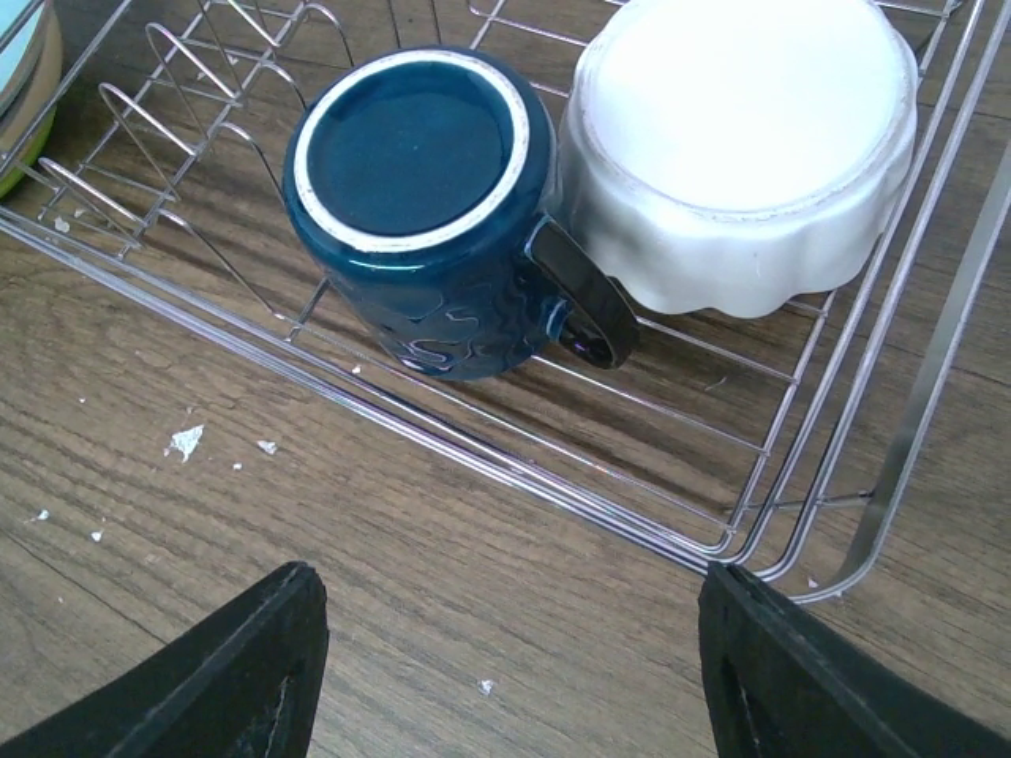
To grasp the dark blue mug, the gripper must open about 7.1 cm.
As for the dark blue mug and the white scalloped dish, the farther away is the white scalloped dish.
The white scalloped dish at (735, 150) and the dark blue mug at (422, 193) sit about 10.8 cm from each other.
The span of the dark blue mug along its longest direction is 11.5 cm.
